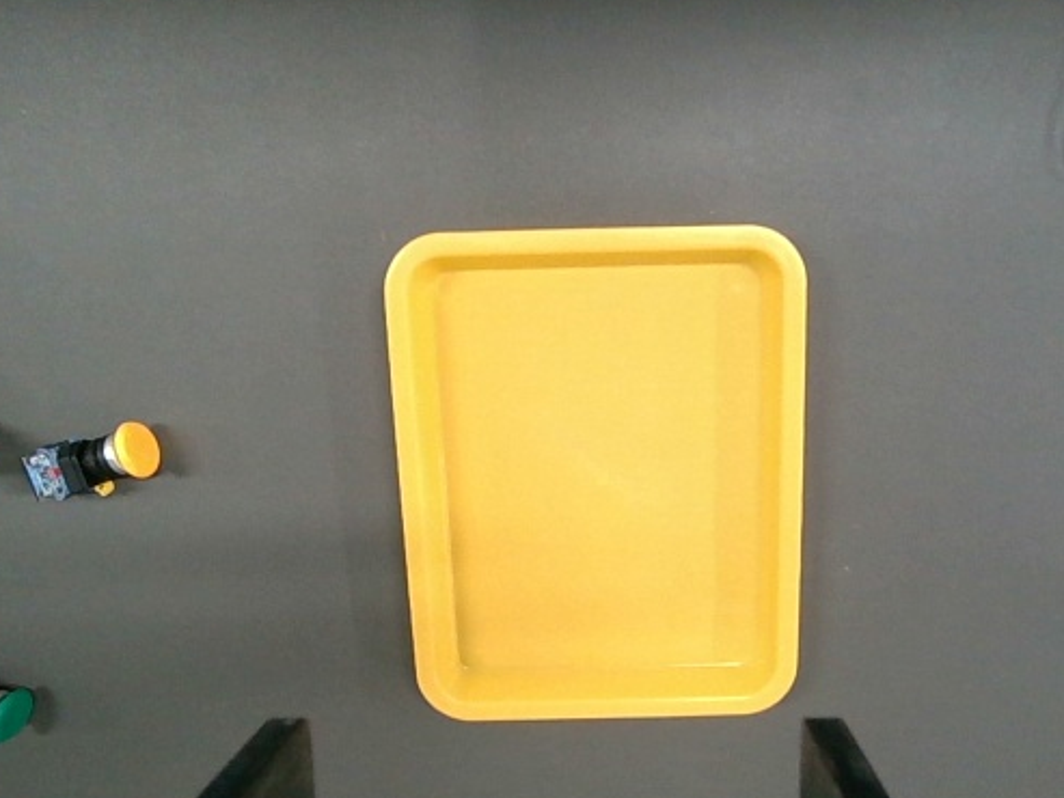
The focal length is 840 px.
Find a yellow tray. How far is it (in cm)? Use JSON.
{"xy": [601, 380], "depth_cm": 56.3}
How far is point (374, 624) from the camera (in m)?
0.605
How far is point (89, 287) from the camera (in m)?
0.559
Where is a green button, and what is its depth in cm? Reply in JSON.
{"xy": [11, 714], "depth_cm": 59.5}
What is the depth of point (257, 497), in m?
0.587
